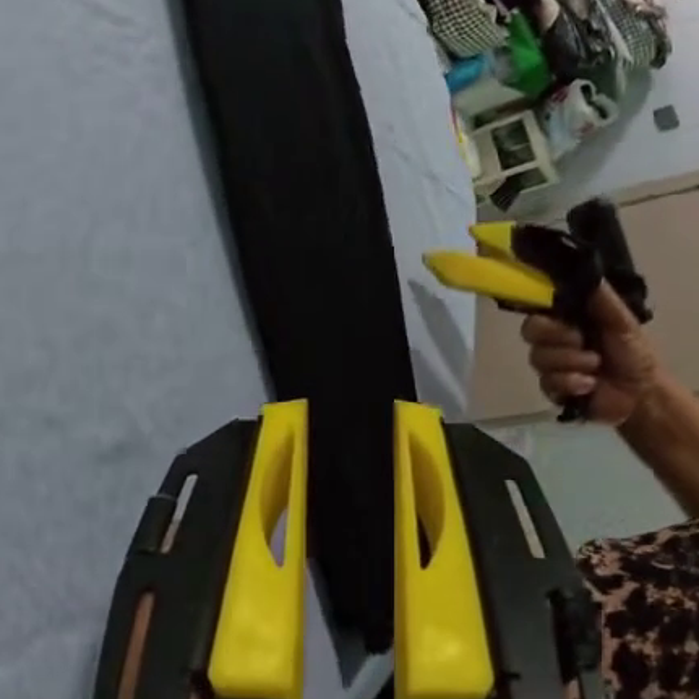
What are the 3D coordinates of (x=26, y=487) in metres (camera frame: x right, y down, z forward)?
(-0.101, 0.040, 0.118)

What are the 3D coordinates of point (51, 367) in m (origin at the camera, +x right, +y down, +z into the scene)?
(-0.099, 0.003, 0.134)

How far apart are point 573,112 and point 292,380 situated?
1958mm

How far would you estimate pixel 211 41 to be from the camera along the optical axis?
208 mm

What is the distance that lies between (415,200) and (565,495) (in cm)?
217.7

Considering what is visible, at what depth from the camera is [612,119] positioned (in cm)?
171.4

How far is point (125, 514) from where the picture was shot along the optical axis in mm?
142

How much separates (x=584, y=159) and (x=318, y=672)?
2327mm

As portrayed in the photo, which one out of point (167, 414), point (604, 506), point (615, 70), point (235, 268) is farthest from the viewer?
point (604, 506)

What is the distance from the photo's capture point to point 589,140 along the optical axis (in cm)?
189.8

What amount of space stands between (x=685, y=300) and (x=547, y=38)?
49.28 inches

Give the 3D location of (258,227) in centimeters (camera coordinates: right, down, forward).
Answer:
(-4.2, -5.7, 20.8)

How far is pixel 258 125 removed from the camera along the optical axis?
223 mm

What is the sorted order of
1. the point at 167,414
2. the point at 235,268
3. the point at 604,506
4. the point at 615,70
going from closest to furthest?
1. the point at 167,414
2. the point at 235,268
3. the point at 615,70
4. the point at 604,506

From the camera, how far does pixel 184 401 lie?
0.17 metres

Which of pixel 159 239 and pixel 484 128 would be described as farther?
pixel 484 128

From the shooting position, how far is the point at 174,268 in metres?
0.18

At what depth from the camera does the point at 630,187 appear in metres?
1.83

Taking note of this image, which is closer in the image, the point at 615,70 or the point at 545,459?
the point at 615,70

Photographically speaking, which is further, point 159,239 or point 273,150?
point 273,150

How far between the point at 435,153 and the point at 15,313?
45.5cm

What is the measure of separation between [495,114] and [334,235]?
196.6 cm

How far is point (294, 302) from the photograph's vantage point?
8.63 inches
